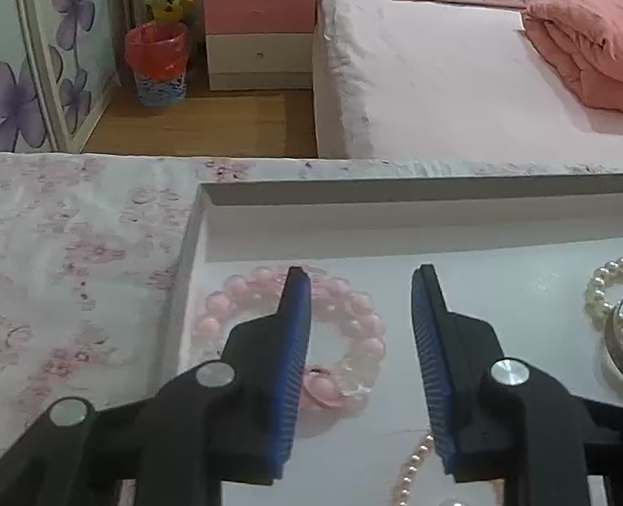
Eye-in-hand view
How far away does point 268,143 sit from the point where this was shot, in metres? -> It's 1.646 metres away.
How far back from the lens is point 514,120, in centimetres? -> Estimated at 95.6 centimetres.
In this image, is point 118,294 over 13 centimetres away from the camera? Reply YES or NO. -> YES
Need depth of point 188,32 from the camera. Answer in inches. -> Around 67.2 inches.
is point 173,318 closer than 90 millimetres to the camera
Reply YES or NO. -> NO
